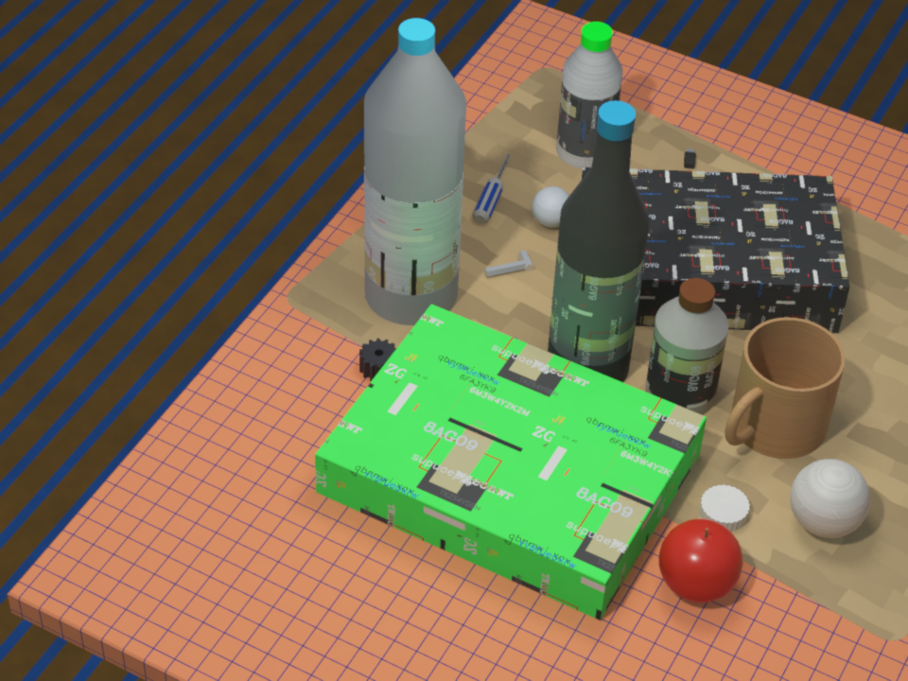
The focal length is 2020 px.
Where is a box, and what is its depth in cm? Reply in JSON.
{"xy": [512, 459], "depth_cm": 170.2}
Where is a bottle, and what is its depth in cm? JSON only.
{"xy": [586, 93], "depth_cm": 196.2}
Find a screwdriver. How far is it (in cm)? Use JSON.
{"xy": [489, 197], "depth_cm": 197.3}
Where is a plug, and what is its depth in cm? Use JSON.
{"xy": [689, 159], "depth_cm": 203.7}
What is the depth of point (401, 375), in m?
1.762
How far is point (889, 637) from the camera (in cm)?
165.3
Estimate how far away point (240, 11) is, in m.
3.422
